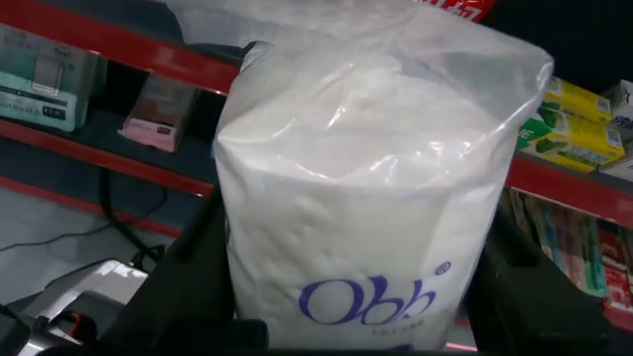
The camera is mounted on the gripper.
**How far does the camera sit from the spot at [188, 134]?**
784 mm

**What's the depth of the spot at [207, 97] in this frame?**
816 mm

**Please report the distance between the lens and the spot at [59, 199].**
1051 mm

